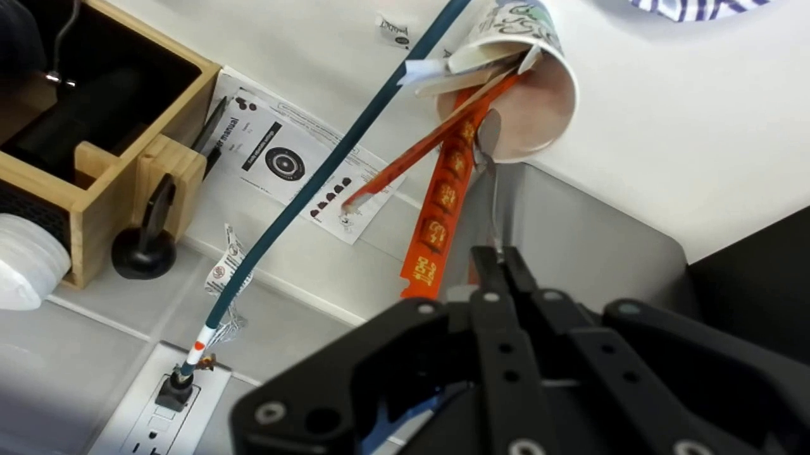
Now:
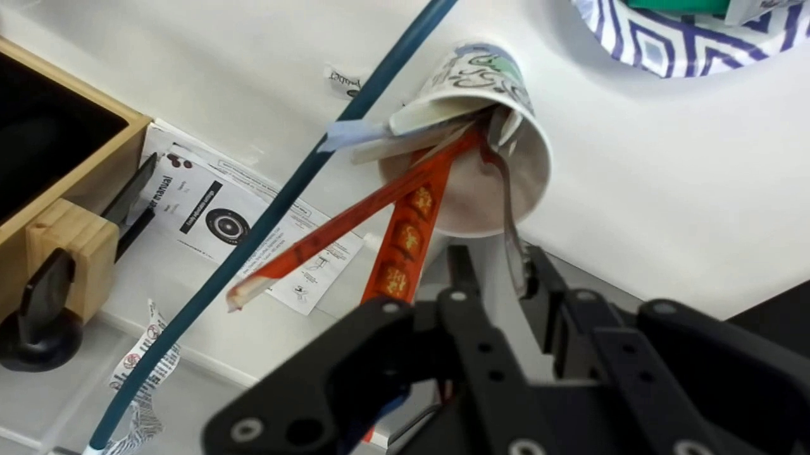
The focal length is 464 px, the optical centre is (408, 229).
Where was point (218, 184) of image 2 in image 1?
[277, 125]
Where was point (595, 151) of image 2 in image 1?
[614, 90]
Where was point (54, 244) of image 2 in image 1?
[160, 171]
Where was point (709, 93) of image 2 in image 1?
[718, 35]
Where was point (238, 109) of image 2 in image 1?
[297, 56]
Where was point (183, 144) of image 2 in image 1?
[248, 88]
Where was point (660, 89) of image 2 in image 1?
[673, 32]
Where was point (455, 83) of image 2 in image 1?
[500, 30]
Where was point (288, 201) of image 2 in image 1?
[364, 129]
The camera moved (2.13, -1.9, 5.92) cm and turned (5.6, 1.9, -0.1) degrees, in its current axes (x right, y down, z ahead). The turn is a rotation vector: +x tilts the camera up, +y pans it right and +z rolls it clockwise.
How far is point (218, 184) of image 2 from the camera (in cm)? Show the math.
Match in image 1: (277, 125)
Lens distortion: small
Corrected for the turn = (277, 125) rotated by (-5.6, -1.9, 0.1) degrees = (263, 171)
Parallax in x = 263 - 218 = 45 px
Pixels from centre = 263 - 408 = -145 px
Depth = (focal length × move right - pixels from centre × move ahead) / parallax = (464 × 2.13 - (-145) × 5.92) / 45 = (988.32 - (-858.4)) / 45 = 1846.72 / 45 = 41.0 cm
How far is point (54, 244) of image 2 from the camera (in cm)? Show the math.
Match in image 1: (160, 171)
Lens distortion: small
Corrected for the turn = (160, 171) rotated by (-5.6, -1.9, 0.1) degrees = (142, 216)
Parallax in x = 142 - 54 = 88 px
Pixels from centre = 142 - 408 = -266 px
Depth = (focal length × move right - pixels from centre × move ahead) / parallax = (464 × 2.13 - (-266) × 5.92) / 88 = (988.32 - (-1574.72)) / 88 = 2563.04 / 88 = 29.1 cm
